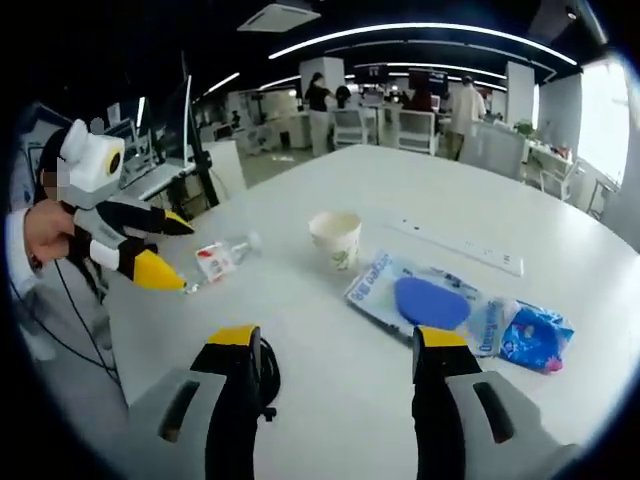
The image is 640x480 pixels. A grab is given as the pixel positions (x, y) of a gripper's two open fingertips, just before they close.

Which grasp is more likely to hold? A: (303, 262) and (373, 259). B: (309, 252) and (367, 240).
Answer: B

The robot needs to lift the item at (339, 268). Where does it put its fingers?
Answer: [[305, 242], [367, 237]]

